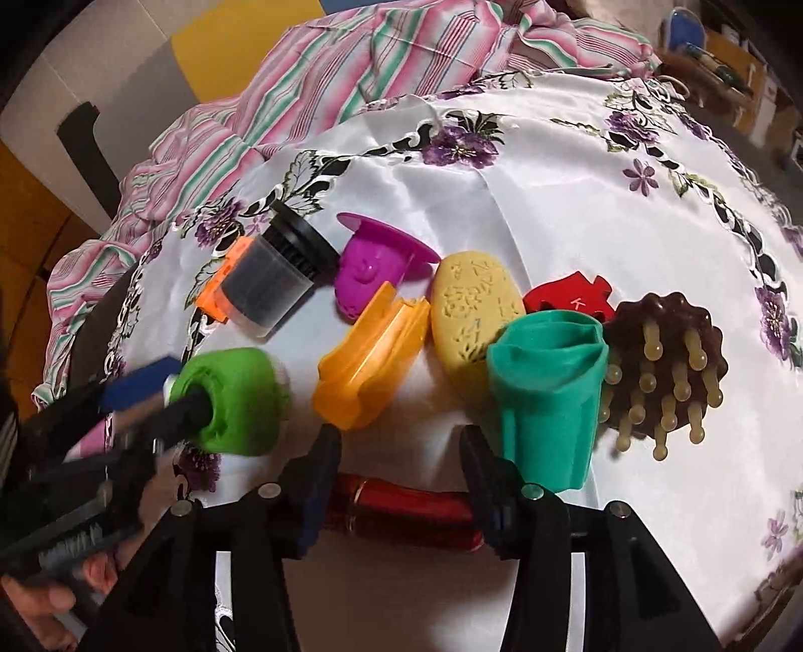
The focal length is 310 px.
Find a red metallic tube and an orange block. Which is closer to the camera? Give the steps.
Red metallic tube: at (369, 508), depth ≈ 10.1 cm
Orange block: at (361, 376), depth ≈ 12.6 cm
Depths: 10.1 < 12.6
Closer to the camera: red metallic tube
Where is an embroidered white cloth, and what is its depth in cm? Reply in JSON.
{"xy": [556, 175], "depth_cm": 17.0}
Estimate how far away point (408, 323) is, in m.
0.131
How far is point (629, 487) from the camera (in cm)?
9.5
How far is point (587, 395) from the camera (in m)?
0.079
